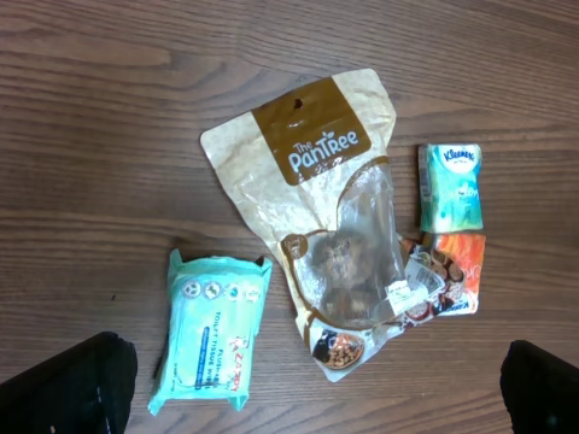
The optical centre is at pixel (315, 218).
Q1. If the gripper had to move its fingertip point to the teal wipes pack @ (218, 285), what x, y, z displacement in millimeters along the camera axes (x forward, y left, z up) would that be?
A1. (198, 71, -16)

